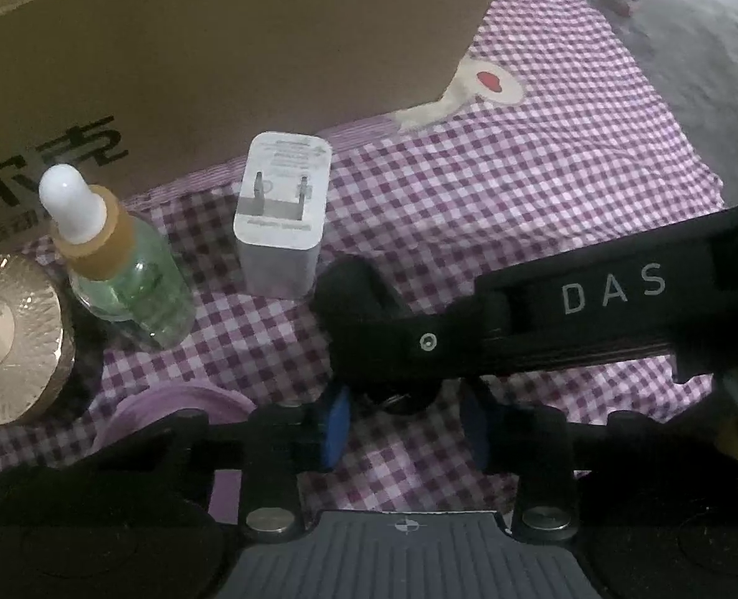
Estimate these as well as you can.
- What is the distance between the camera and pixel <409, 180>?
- about 20 cm
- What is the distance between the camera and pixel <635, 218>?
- about 22 cm
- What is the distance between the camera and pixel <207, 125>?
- about 16 cm
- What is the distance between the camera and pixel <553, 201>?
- about 21 cm
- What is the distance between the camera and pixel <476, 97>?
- about 22 cm
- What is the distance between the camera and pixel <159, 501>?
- about 6 cm
